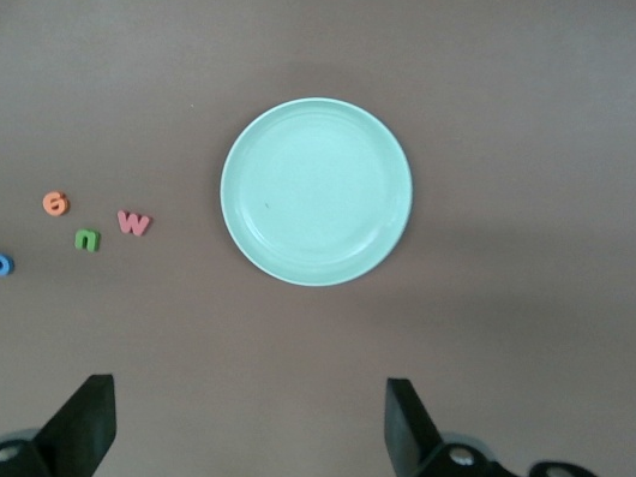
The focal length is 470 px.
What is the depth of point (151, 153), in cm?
51.2
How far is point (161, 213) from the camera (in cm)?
52.7
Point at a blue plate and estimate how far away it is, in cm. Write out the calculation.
Position in the image: (318, 186)
Endpoints: (221, 192), (411, 192)
Apparent size = 411 − 221 = 190 px
True size ≈ 19.8 cm
Depth = focal length × true size ÷ apparent size = 470 × 19.8 ÷ 190 = 49.0 cm
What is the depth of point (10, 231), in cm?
54.2
